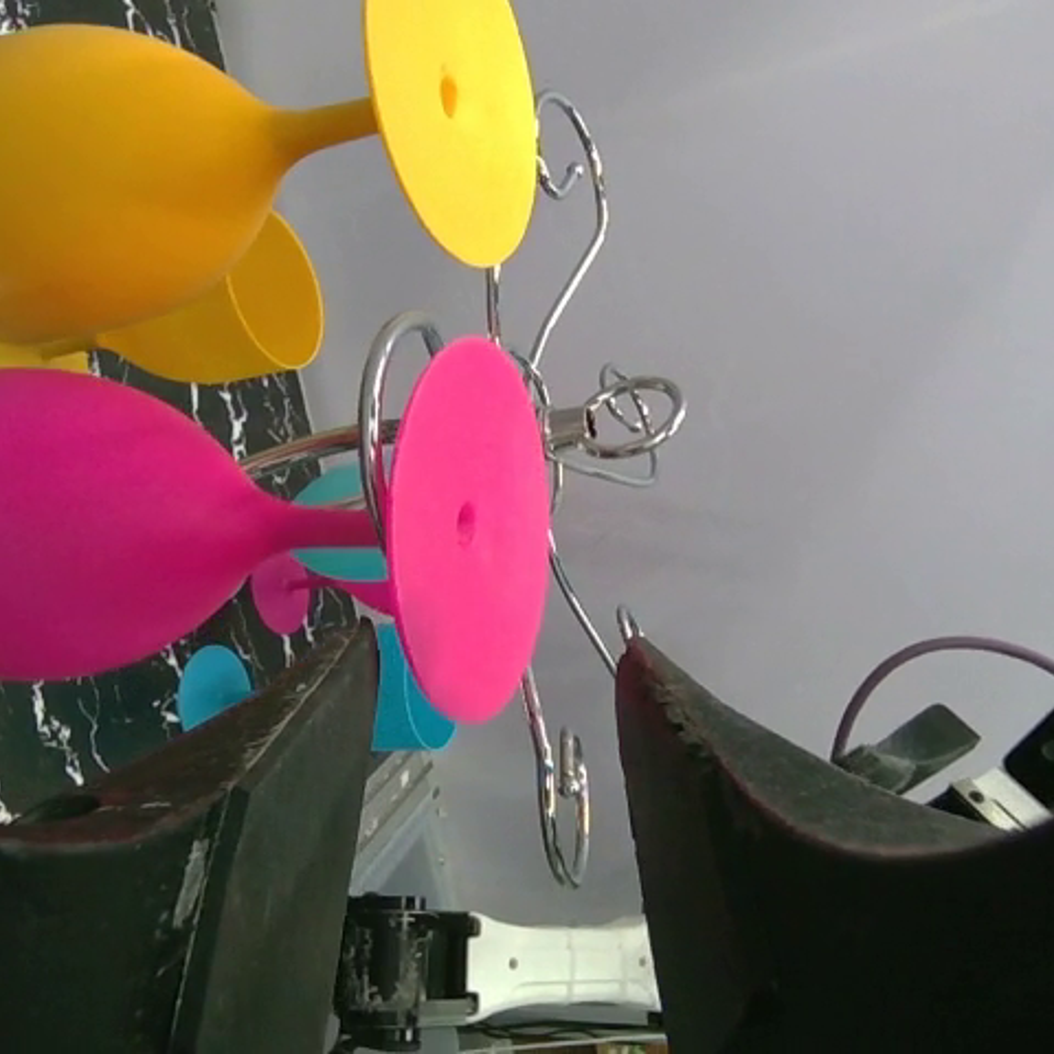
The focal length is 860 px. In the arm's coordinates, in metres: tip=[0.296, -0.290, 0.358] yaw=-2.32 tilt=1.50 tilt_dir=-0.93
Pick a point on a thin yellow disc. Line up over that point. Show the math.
Thin yellow disc: at (446, 64)
Where the gripper would land: (446, 648)
Gap right in the picture ≈ -0.027 m
Gap up in the picture ≈ 0.126 m
Picture right, in the arm's axes = (cos(yaw), sin(yaw)) = (cos(-2.32), sin(-2.32)) = (-0.681, -0.732)
Picture up, in the arm's axes = (-sin(yaw), cos(yaw)) = (0.732, -0.681)
Move = gap right · picture right + gap up · picture up = -0.027 · (-0.681, -0.732) + 0.126 · (0.732, -0.681) = (0.111, -0.066) m
Target = tip + move = (0.296, -0.290) + (0.111, -0.066) = (0.407, -0.356) m
Distance to move = √(0.111² + (-0.066)²) = 0.129 m
Already lined up (within 0.02 m)? 0.129 ≥ 0.02, so no
